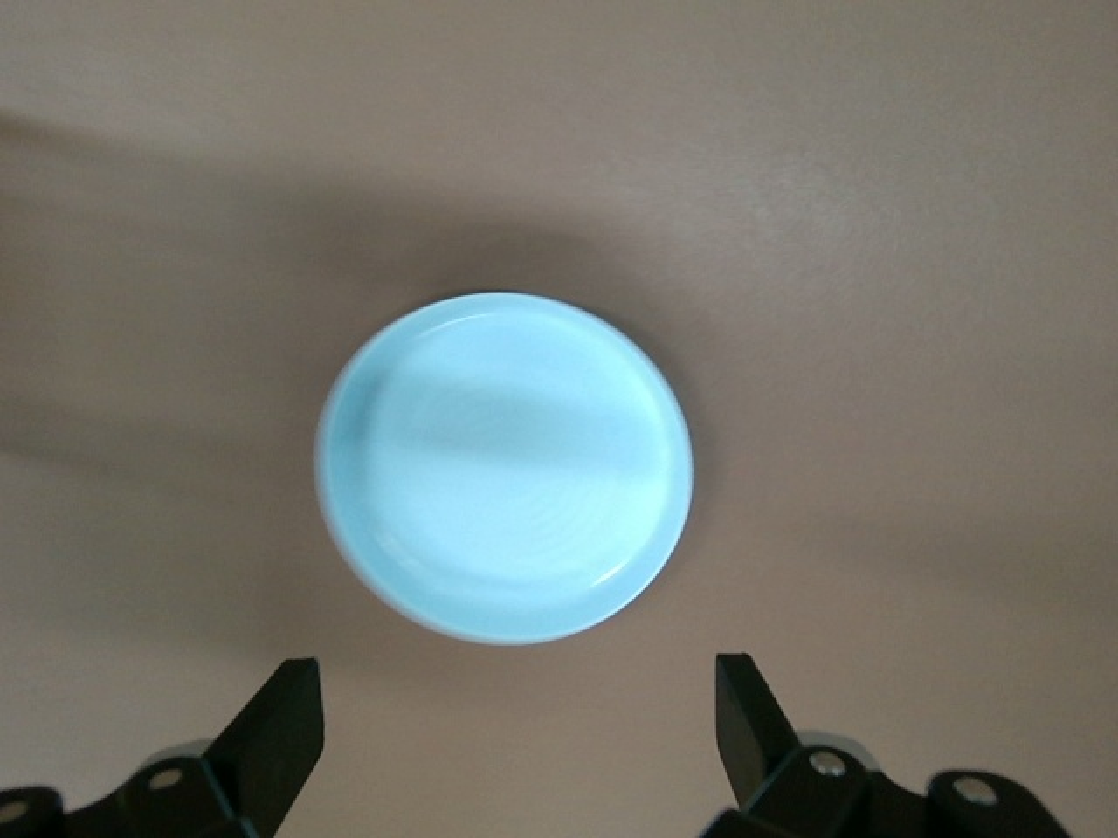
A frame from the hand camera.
**Question:** need width of the plate at column 502, row 458
Report lengths in cm. Format: JSON
**Answer:** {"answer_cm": 19.0}

**Question:** Say the depth of the plate at column 502, row 458. Report lengths in cm. Format: JSON
**Answer:** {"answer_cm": 34.6}

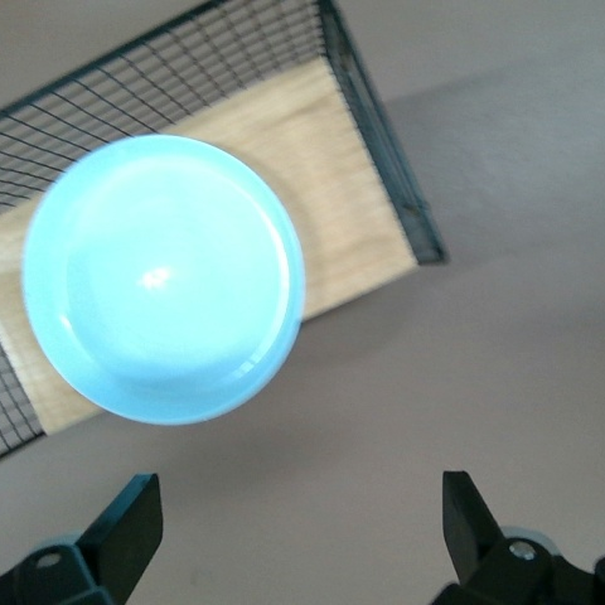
**Question:** Say the depth of the plate at column 164, row 289. Report lengths in cm. Format: JSON
**Answer:** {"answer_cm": 32.8}

